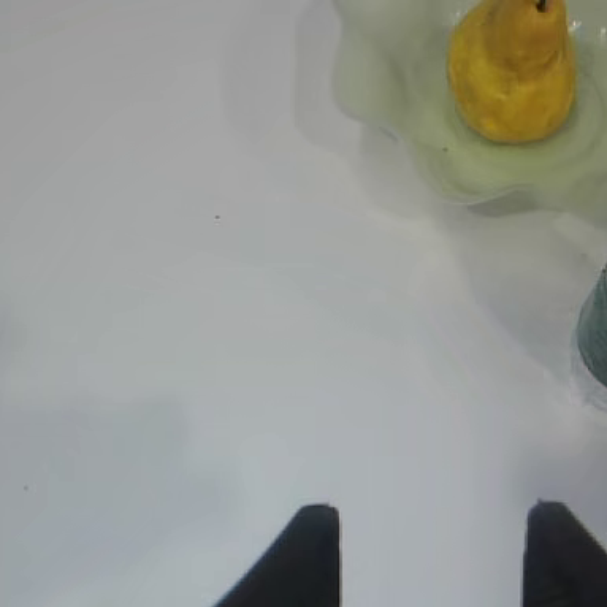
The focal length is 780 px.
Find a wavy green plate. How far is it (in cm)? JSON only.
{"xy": [387, 95], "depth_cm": 41.4}
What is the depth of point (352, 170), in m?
0.43
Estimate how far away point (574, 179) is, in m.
0.43
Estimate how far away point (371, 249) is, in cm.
41.1
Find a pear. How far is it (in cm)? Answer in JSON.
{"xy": [512, 72], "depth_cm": 38.7}
